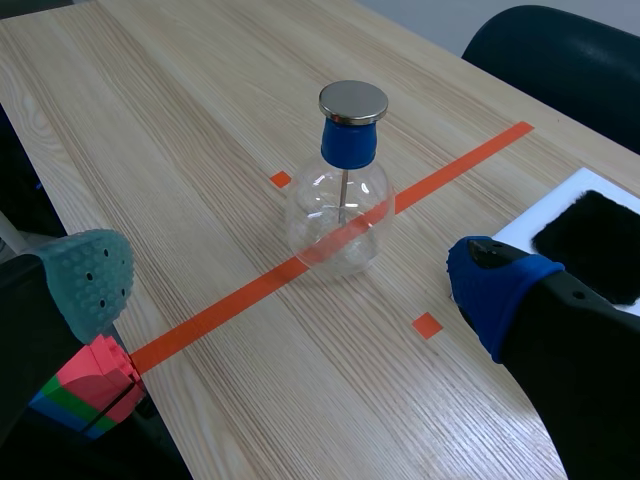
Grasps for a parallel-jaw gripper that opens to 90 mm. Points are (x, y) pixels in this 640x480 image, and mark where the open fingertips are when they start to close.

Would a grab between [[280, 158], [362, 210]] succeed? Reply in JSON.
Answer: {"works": false, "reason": "misses"}

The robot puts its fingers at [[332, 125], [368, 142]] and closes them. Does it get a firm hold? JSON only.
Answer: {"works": false, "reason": "too_narrow"}

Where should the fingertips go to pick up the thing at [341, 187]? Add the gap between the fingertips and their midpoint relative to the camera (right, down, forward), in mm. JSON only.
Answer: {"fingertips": [[301, 141], [394, 151]], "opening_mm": 66, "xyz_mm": [15, -65, 277]}

